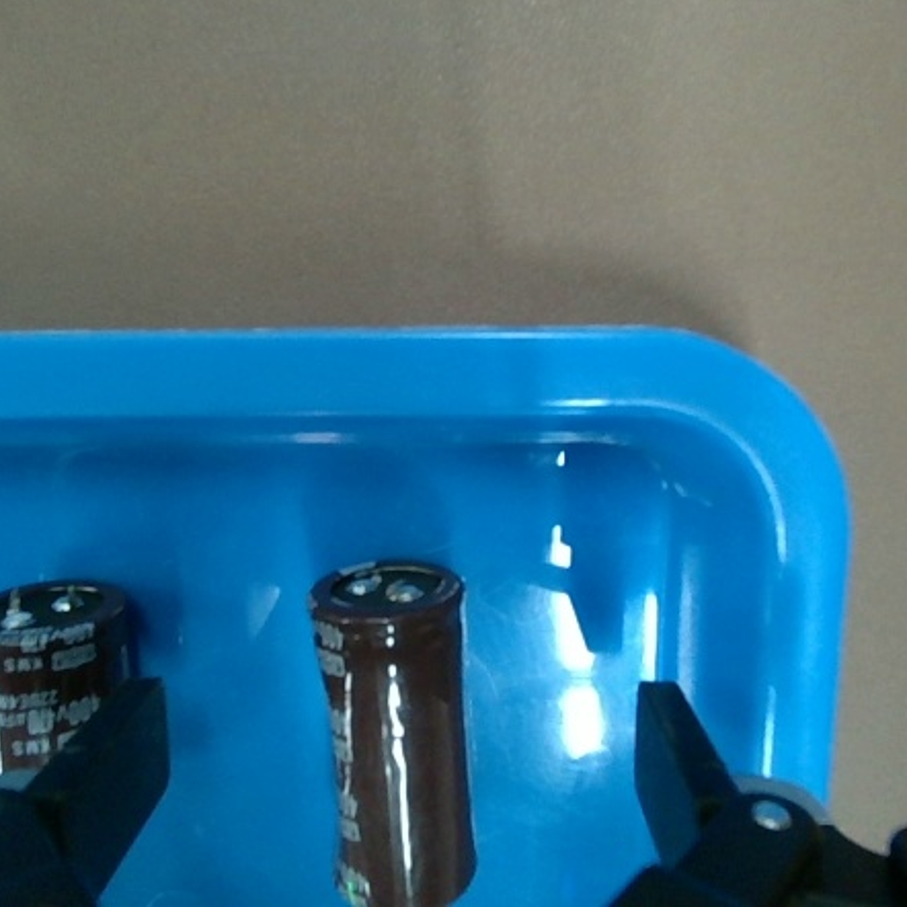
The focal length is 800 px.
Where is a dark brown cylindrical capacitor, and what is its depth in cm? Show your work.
Position in the image: (388, 624)
Edge pixels: (333, 737), (462, 731)
Apparent size = sqrt((462 - 333)**2 + (737 - 731)**2) = 129 px
Physical size ~ 2.4 cm
Depth = focal length * physical size / apparent size = 800 * 2.4 / 129 = 14.9 cm
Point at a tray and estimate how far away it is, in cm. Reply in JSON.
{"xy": [631, 495], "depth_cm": 16.4}
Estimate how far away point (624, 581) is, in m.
0.167
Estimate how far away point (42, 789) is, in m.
0.115
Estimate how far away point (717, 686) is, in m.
0.153
